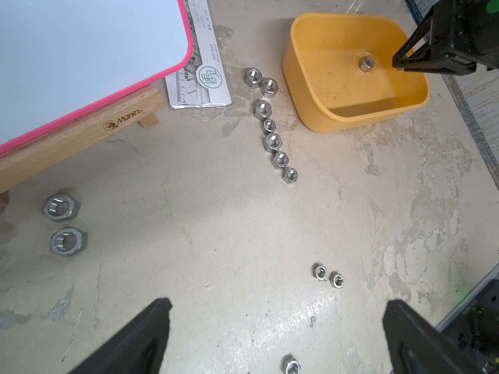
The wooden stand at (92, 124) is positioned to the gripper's left.
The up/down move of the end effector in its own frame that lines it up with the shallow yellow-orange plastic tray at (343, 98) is 3.7 cm up.
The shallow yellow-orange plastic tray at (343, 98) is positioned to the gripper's right.
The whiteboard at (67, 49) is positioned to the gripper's left.
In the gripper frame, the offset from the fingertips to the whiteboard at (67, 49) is 16.5 cm left, 9.7 cm up and 13.5 cm forward.
